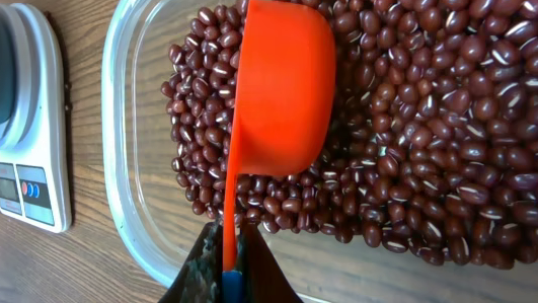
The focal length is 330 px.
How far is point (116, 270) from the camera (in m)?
0.263
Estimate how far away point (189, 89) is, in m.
0.141
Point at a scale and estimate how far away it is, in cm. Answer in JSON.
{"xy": [26, 146], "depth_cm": 30.6}
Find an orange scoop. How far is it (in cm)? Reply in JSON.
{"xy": [286, 69], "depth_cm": 9.8}
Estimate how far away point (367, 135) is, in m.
0.124
